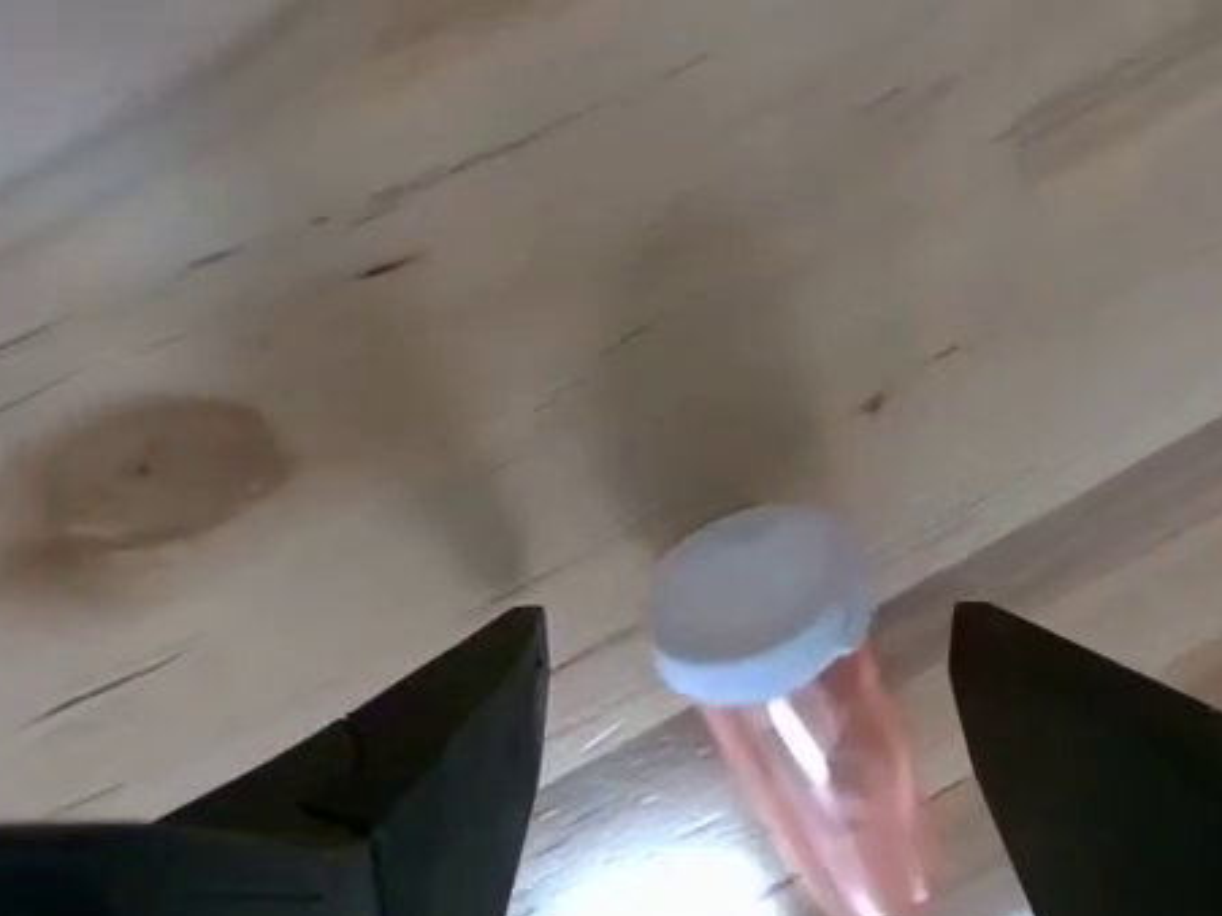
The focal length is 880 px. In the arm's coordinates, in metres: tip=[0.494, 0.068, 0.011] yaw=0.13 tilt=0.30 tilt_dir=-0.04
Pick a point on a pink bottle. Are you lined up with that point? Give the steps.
Pink bottle: at (806, 730)
Going straight down, the gripper lands at: (766, 636)
Gap right in the image ≈ 0.006 m
Gap up in the image ≈ -0.015 m
Image right, in the arm's axes = (cos(yaw), sin(yaw)) = (cos(0.13), sin(0.13)) = (0.992, 0.130)
Image up, in the arm's axes = (-sin(yaw), cos(yaw)) = (-0.130, 0.992)
Move = gap right × image right + gap up × image up = 0.006 × (0.992, 0.130) + (-0.015) × (-0.130, 0.992) = (0.008, -0.014) m
Target = tip + move = (0.494, 0.068) + (0.008, -0.014) = (0.502, 0.054) m
Distance to move = √(0.008² + (-0.014)²) = 0.016 m
Lined up (within 0.02 m)? 0.016 < 0.02, so yes
